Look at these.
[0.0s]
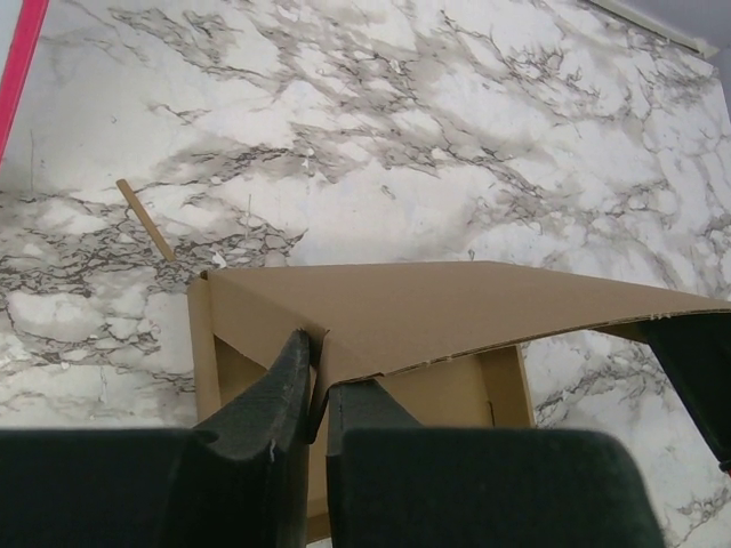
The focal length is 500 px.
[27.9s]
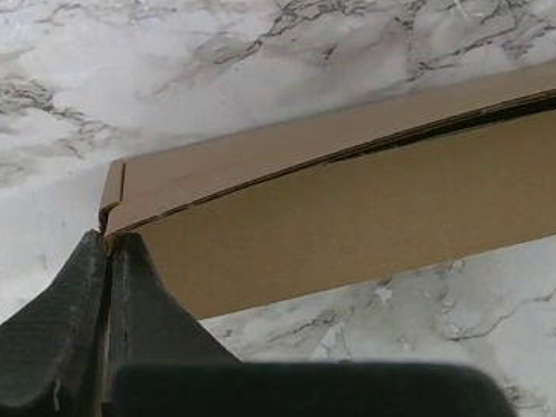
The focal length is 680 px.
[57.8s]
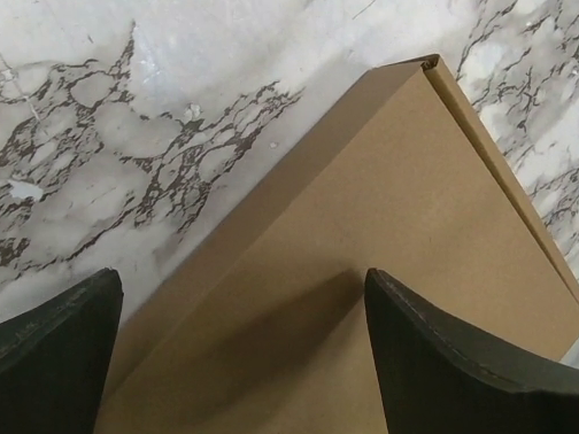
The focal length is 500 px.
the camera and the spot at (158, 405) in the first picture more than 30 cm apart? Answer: nope
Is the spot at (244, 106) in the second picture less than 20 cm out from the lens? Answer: nope
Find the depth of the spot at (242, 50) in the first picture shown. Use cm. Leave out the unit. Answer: 30.8
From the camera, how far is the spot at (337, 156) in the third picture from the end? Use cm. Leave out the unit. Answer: 32.7
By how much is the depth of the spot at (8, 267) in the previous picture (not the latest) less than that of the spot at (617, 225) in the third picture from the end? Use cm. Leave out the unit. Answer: 18.5
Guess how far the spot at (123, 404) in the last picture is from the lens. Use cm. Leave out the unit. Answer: 13.2
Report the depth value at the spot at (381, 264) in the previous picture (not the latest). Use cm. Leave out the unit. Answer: 17.2
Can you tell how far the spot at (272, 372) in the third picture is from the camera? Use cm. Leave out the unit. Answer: 14.8
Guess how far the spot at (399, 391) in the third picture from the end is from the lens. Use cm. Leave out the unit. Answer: 30.0
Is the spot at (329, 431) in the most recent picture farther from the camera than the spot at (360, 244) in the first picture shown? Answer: nope
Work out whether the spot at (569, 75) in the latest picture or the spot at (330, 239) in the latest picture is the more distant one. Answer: spot at (569, 75) in the latest picture
